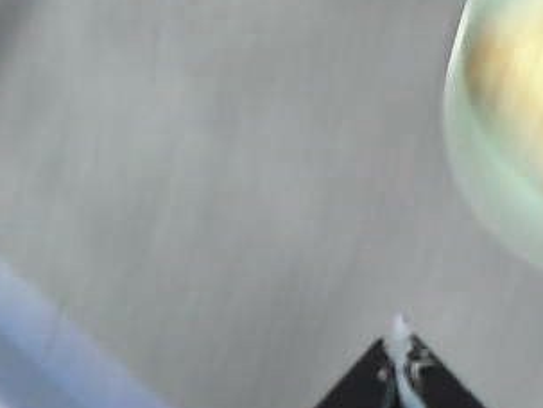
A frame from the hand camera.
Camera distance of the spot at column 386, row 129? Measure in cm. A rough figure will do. 41
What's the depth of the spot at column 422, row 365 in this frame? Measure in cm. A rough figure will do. 12
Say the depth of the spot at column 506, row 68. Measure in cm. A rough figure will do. 39
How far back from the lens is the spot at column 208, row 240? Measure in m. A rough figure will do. 0.43
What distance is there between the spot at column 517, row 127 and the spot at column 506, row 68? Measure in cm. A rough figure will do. 3
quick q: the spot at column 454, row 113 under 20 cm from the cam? no
